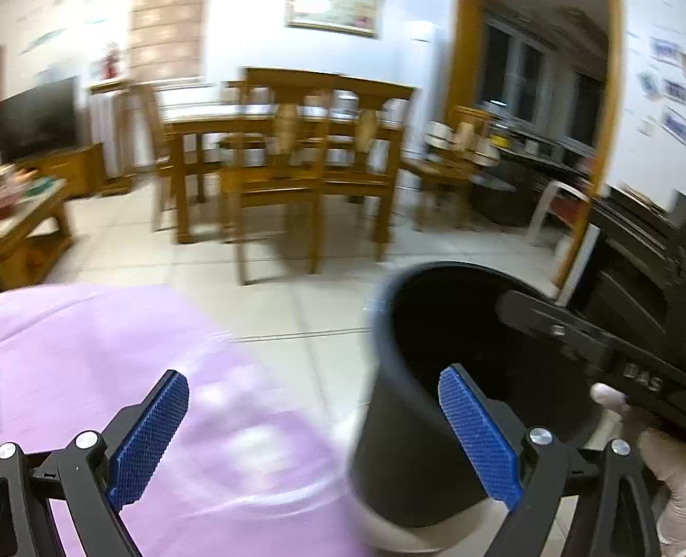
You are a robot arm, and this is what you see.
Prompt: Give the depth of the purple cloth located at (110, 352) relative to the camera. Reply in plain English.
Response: Measured from the camera, the purple cloth located at (110, 352) is 0.214 m away.

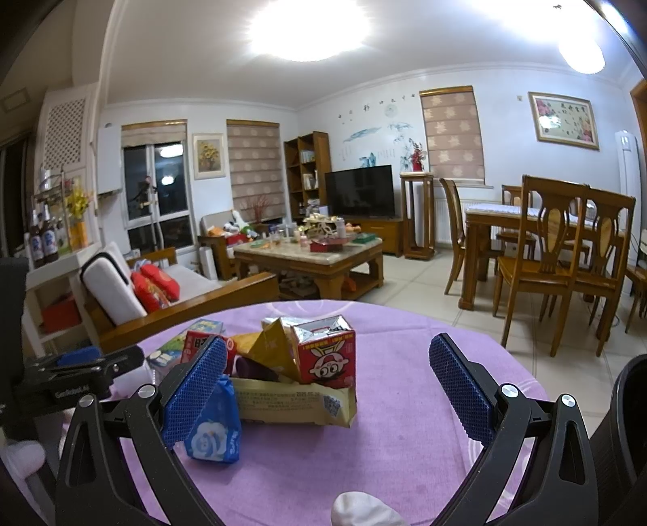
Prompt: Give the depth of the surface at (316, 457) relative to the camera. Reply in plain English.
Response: Measured from the camera, the surface at (316, 457) is 0.179 m away.

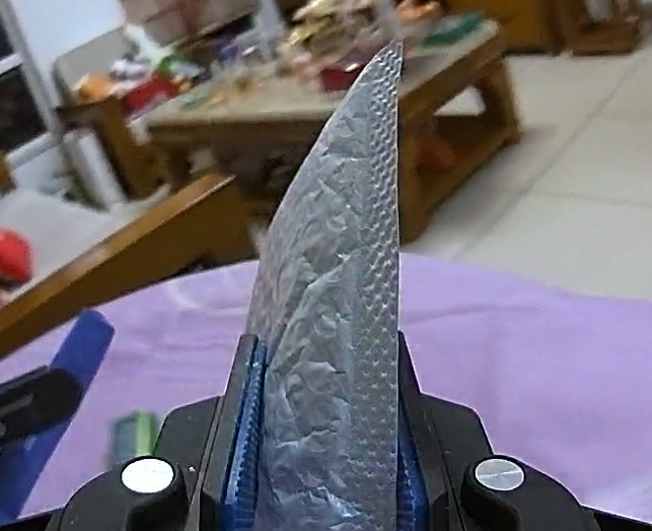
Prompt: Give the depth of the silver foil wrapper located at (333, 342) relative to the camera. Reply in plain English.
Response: Measured from the camera, the silver foil wrapper located at (333, 342) is 0.100 m away.

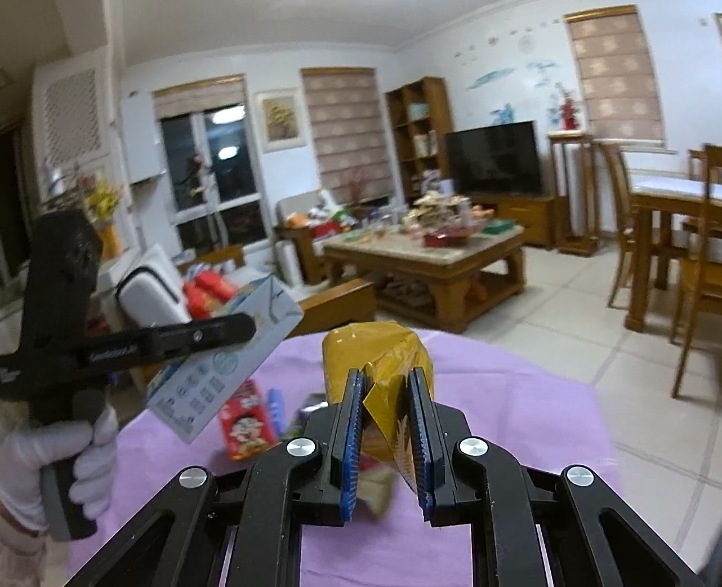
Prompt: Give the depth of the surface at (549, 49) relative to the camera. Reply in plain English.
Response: Measured from the camera, the surface at (549, 49) is 2.516 m away.

